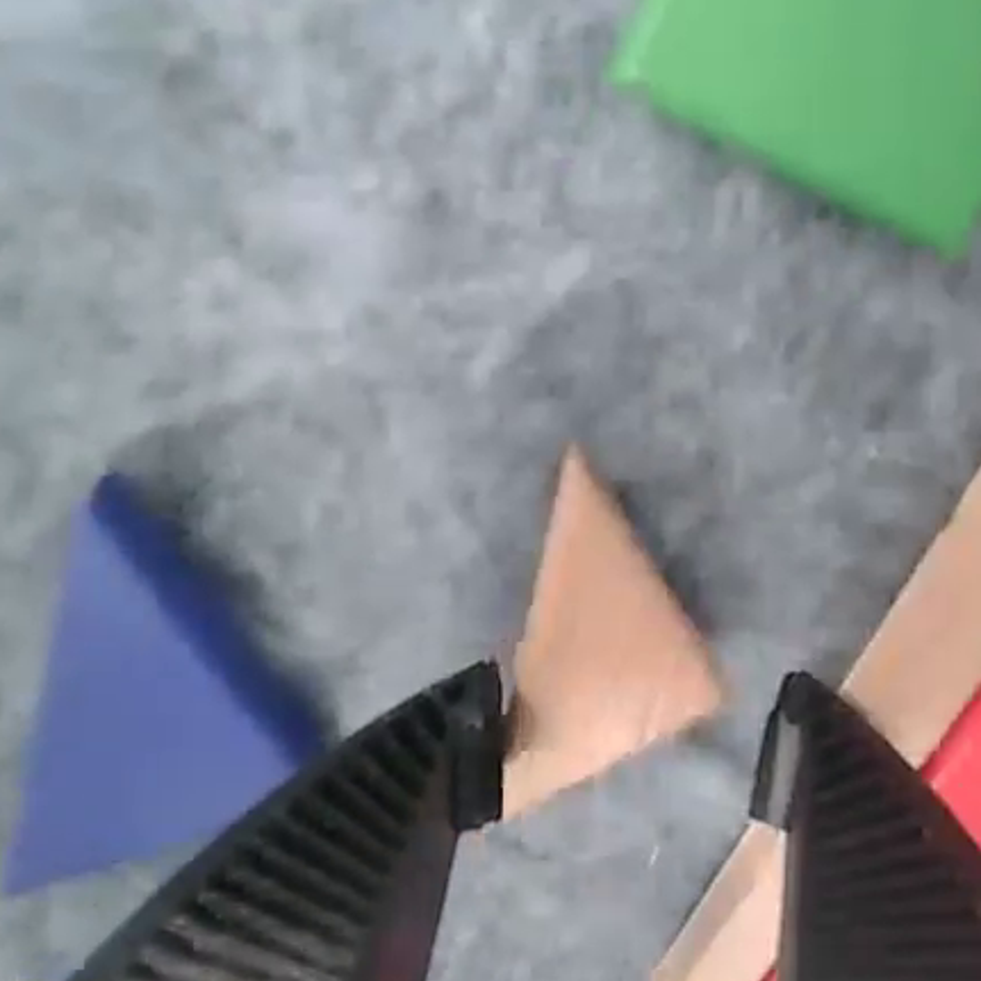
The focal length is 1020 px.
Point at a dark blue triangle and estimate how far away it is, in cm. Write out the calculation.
Location: (171, 727)
Opposite edges: (47, 680), (317, 735)
Span in the image = sqrt((317 - 47)**2 + (735 - 680)**2) = 276 px
Physical span ~ 3.1 cm
Depth = focal length * physical span / span in the image = 1020 * 3.1 / 276 = 11.5 cm
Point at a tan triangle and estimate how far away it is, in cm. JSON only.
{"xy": [615, 670], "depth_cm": 11.7}
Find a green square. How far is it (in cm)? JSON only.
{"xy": [893, 99], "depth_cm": 8.7}
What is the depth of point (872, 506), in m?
0.117
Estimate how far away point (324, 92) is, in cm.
9.5
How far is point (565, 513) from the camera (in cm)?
11.2
